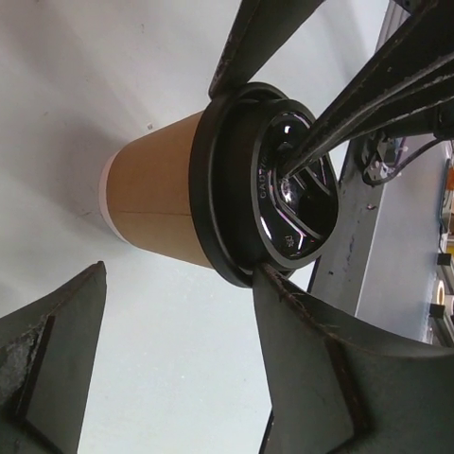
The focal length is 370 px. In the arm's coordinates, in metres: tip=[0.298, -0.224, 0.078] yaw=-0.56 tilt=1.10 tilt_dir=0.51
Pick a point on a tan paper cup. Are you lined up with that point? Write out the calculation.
Tan paper cup: pixel (144, 191)
Where the gripper would land if lowered vertically: (87, 264)
Error right in the image: about 0.002 m
Error up in the image: about 0.036 m
Image right, in the arm's axes = (cos(yaw), sin(yaw)) = (cos(-0.56), sin(-0.56)) = (0.847, -0.531)
Image up, in the arm's axes = (-sin(yaw), cos(yaw)) = (0.531, 0.847)
Move = error right * image right + error up * image up = 0.002 * (0.847, -0.531) + 0.036 * (0.531, 0.847) = (0.021, 0.029) m
New position = tip + move = (0.298, -0.224) + (0.021, 0.029) = (0.319, -0.195) m
Length of the move = sqrt(0.021^2 + 0.029^2) = 0.036 m
Lined up (within 0.02 m)? 0.036 >= 0.02, so no
